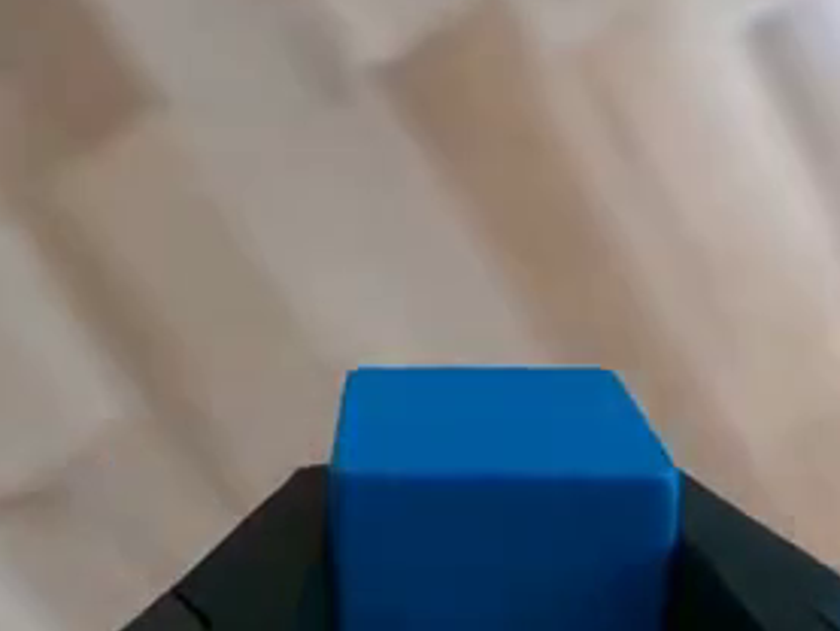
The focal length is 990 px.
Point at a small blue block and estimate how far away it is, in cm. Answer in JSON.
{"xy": [501, 471], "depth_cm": 8.1}
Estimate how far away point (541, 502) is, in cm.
8.1
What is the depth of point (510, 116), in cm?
24.0
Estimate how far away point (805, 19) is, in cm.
26.4
